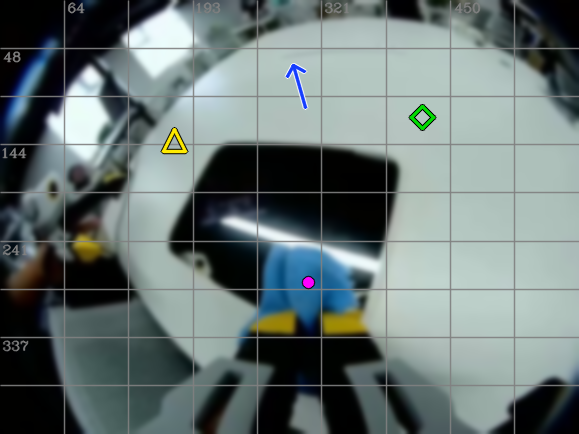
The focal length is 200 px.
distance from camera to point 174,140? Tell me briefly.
Point 174,140 sits 14in from the camera.

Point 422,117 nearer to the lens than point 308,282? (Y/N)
N

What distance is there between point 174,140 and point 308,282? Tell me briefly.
The real-world distance between point 174,140 and point 308,282 is approximately 17in.

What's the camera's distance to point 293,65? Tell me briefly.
Along the camera's viewing axis, point 293,65 is 13in out.

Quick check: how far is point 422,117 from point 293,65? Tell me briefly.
The Euclidean distance from point 422,117 to point 293,65 measures 12in.

